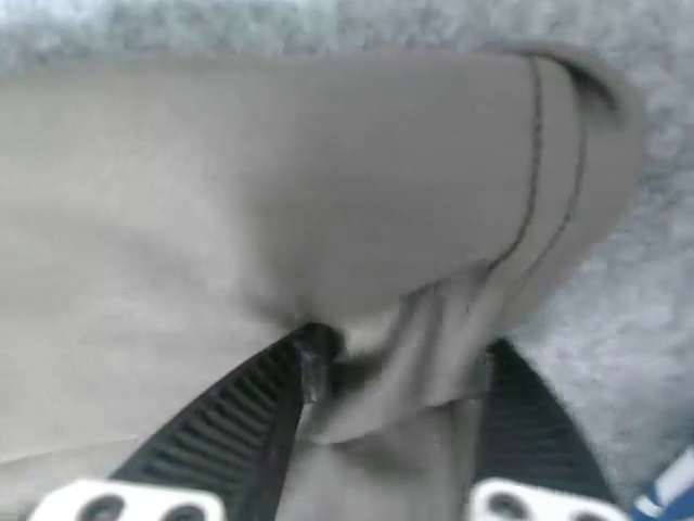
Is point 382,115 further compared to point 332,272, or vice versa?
point 332,272

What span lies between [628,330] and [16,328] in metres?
0.143

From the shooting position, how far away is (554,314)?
108mm

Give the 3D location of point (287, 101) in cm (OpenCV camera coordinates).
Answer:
(-1.2, -2.8, 8.5)

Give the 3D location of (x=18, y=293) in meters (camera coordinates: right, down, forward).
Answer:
(-0.078, 0.007, 0.112)

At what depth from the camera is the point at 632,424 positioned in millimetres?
129

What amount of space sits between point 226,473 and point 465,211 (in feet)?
0.210

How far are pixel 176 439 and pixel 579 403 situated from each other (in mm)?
96

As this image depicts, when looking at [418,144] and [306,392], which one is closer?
[418,144]

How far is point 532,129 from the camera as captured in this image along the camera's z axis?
0.086 meters

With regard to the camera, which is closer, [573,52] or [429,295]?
[573,52]

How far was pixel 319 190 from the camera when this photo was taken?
94 millimetres

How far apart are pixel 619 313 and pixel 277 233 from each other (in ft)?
0.251

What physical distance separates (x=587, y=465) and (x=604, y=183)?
0.161 feet

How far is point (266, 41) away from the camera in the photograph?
7.9cm

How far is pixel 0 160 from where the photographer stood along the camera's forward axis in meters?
0.093

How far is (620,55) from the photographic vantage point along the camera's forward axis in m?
0.079

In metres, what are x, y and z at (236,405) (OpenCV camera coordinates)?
(-0.024, 0.029, 0.097)

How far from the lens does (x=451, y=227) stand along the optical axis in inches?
3.84

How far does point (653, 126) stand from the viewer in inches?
3.32

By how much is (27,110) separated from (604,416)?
14.6 centimetres
